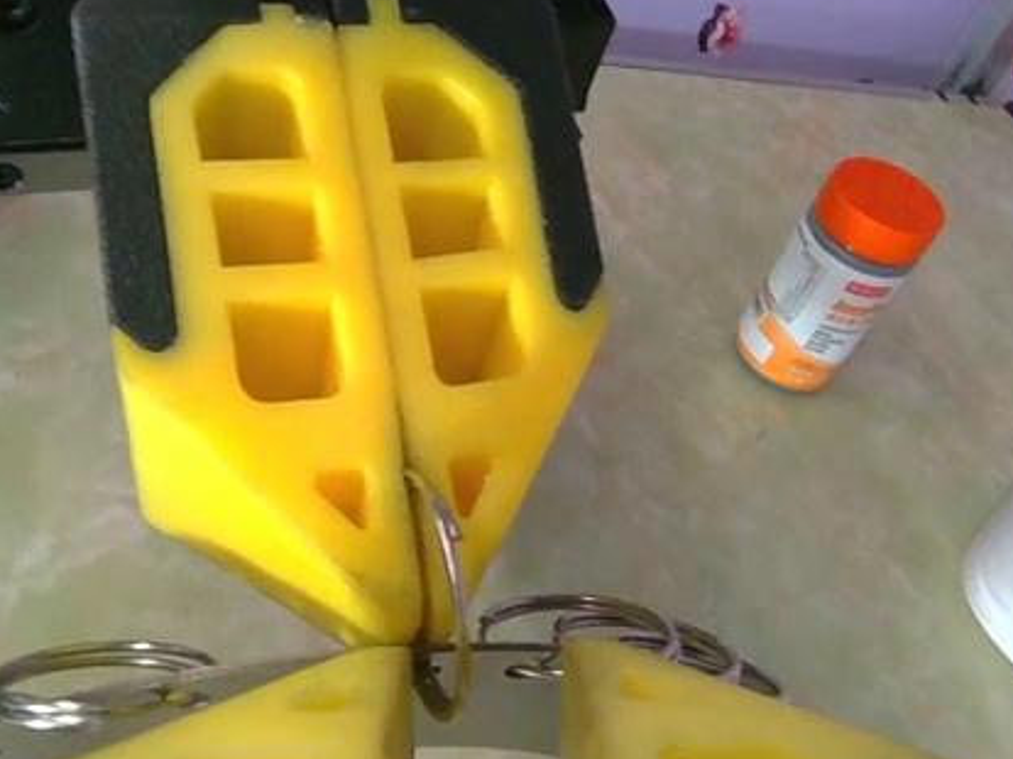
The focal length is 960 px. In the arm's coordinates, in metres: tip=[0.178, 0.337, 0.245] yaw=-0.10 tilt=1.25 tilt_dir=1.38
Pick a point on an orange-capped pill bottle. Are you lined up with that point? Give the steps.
Orange-capped pill bottle: at (842, 277)
Going straight down, the gripper lands at: (487, 688)
Offset right in the image ≈ 0.200 m
Offset up in the image ≈ 0.264 m
Image right, in the arm's axes = (cos(yaw), sin(yaw)) = (cos(-0.10), sin(-0.10)) = (0.995, -0.100)
Image up, in the arm's axes = (-sin(yaw), cos(yaw)) = (0.100, 0.995)
Move = offset right · image right + offset up · image up = 0.200 · (0.995, -0.100) + 0.264 · (0.100, 0.995) = (0.225, 0.243) m
Target = tip + move = (0.178, 0.337) + (0.225, 0.243) = (0.403, 0.580) m
Length of the move = √(0.225² + 0.243²) = 0.331 m
Lined up (within 0.02 m)? 0.331 ≥ 0.02, so no
